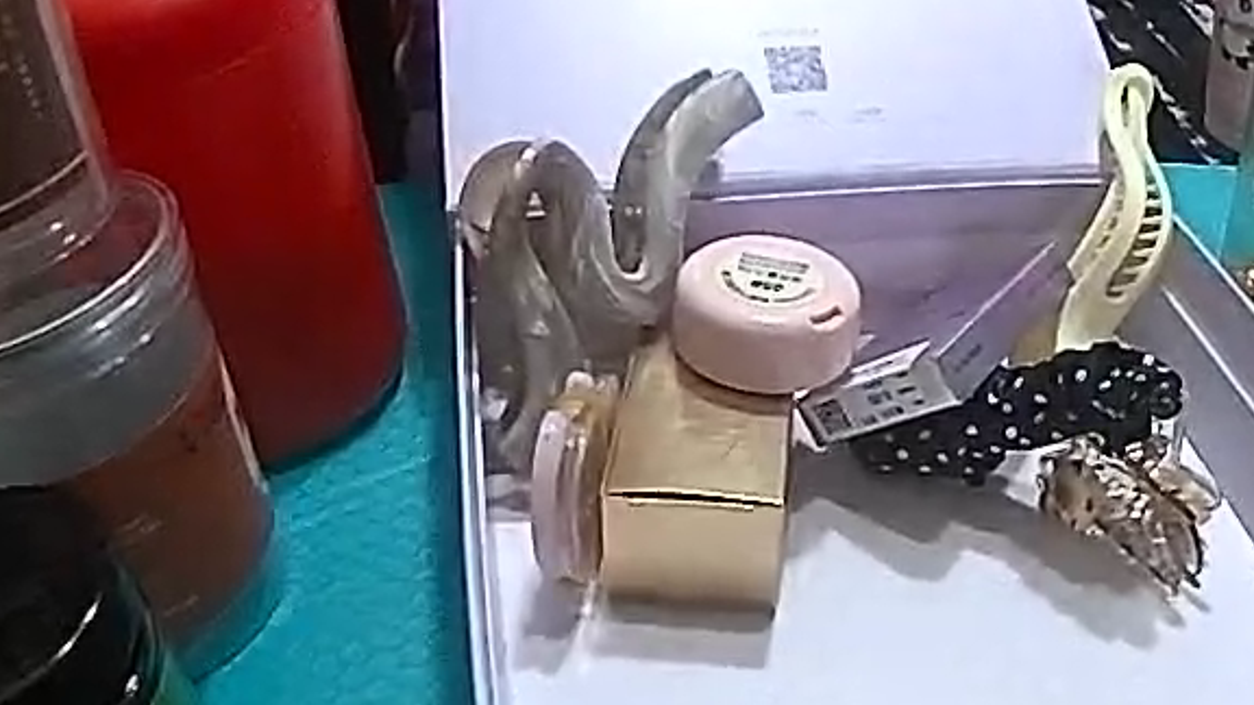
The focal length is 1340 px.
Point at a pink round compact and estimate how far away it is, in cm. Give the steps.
Pixel: (769, 310)
Endpoints: (673, 315), (861, 315)
Size in pixels = 861 − 673 = 188 px
Real size ≈ 4.8 cm
Depth = focal length × real size ÷ size in pixels = 1340 × 4.8 ÷ 188 = 34.2 cm
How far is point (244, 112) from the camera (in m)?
0.320
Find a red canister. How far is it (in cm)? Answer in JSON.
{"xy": [201, 16], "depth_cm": 30.2}
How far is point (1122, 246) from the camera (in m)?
0.384
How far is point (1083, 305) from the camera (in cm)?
39.1
